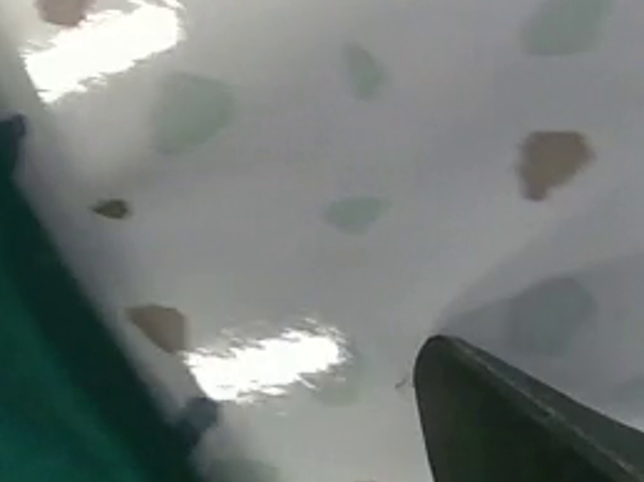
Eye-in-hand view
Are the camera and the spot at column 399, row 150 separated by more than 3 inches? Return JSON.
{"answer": true}
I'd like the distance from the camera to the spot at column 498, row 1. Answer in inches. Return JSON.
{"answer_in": 5.4}
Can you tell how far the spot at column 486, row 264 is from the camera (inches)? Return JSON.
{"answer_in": 5.9}
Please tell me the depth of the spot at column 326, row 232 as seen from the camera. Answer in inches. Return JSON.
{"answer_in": 6.0}
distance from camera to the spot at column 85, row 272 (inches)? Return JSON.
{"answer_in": 6.4}
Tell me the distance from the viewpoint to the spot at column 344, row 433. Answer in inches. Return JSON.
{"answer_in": 6.5}
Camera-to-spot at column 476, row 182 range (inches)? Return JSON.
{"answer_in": 5.7}
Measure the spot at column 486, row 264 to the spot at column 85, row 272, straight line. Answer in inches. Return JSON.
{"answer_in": 2.6}
